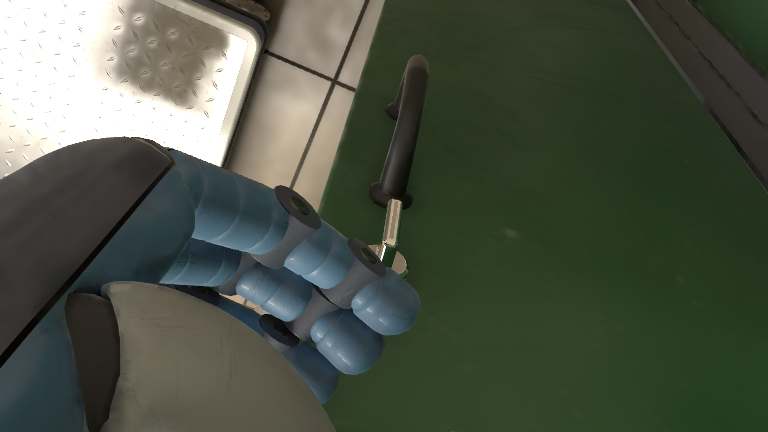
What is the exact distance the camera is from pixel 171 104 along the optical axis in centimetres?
115.7

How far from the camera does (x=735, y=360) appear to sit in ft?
0.894

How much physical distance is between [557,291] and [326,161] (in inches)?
44.75

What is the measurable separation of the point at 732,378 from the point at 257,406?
0.236 m

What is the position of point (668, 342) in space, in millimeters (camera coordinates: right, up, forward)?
(112, -50, 272)

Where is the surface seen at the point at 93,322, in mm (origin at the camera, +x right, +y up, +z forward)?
(-32, -12, 76)

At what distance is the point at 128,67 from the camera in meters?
1.128

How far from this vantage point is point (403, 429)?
20.8cm

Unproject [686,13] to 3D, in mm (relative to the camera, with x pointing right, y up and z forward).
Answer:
(268, 180, 615)

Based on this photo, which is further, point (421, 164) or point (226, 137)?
point (226, 137)

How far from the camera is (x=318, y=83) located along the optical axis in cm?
130.7

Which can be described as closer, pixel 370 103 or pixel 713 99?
pixel 370 103

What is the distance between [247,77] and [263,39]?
68 mm

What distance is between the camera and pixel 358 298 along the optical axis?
159mm

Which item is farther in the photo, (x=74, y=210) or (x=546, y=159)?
(x=546, y=159)

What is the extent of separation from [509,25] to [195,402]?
0.551m

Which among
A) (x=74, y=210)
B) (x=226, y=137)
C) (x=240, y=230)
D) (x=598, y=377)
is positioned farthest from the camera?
(x=226, y=137)

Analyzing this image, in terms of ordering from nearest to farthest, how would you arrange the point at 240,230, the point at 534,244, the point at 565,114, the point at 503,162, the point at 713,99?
the point at 240,230 < the point at 534,244 < the point at 503,162 < the point at 565,114 < the point at 713,99

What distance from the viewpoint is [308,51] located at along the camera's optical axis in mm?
1275

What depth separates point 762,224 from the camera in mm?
378

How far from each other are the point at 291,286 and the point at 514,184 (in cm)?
21.1

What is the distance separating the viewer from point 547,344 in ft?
0.837

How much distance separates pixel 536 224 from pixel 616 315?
0.203ft
